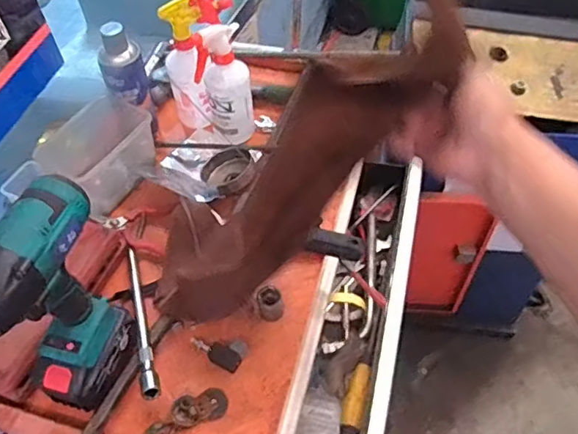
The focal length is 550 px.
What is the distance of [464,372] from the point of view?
1599mm

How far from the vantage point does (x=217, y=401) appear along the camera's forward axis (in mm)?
645

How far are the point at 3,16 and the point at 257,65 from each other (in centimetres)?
43.3

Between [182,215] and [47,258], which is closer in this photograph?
[47,258]

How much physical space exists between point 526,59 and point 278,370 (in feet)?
2.60

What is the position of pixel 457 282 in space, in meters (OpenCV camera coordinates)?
(0.461, 0.179, 1.544)

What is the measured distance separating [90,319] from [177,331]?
0.451 feet

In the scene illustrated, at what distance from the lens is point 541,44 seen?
1083mm

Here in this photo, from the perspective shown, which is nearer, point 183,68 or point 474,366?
point 183,68

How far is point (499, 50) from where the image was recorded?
1.07 m

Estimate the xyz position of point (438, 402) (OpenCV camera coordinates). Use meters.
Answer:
(0.411, 0.511, 1.563)

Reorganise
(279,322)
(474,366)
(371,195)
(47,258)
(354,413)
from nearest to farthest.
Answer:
(47,258), (279,322), (354,413), (371,195), (474,366)

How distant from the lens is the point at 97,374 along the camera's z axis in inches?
23.63

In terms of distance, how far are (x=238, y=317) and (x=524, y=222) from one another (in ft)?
1.24

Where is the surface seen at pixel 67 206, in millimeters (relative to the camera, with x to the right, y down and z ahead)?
(-205, -10, 497)

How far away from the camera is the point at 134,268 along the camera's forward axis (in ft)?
2.41

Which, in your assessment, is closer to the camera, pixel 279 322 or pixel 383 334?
pixel 279 322

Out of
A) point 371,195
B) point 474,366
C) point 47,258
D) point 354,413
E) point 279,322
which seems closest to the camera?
point 47,258

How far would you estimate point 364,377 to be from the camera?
82.0cm

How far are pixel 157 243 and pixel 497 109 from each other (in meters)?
0.49

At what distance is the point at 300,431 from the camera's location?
829mm

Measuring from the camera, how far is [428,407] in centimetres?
153.8

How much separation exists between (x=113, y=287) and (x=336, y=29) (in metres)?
2.15
